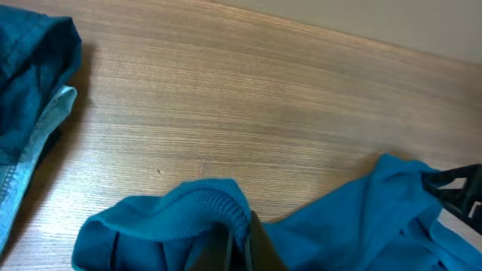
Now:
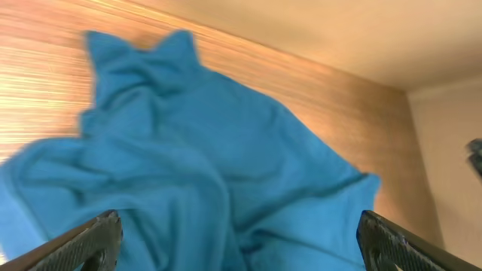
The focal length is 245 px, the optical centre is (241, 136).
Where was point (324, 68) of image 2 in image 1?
[456, 63]
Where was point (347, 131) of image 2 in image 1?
out of view
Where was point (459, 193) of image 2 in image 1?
out of view
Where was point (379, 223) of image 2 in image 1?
on the gripper
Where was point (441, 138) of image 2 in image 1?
out of view
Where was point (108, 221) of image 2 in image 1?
on the gripper
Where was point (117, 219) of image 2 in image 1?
on the gripper
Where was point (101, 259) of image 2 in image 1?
on the gripper
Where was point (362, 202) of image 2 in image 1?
out of view
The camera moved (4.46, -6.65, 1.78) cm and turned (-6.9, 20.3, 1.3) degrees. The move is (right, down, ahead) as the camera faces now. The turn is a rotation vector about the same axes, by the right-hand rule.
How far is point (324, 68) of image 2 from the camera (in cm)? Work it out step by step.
In image 1: (456, 63)
Lens distortion: small
Corrected for the turn = (456, 63) rotated by (6.9, -20.3, -1.3) degrees = (338, 44)
Parallax in y = 44 - 68 = -24 px
Pixels from centre = 44 - 136 = -92 px
Depth = (focal length * move down - pixels from centre * move ahead) / parallax = (245 * (-6.65) - (-92) * 1.78) / (-24) = (-1629.25 - (-163.76)) / (-24) = -1465.49 / (-24) = 61.1 cm
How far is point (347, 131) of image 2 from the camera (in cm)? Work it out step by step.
In image 1: out of view, so can't triangulate
Estimated depth: about 59.6 cm
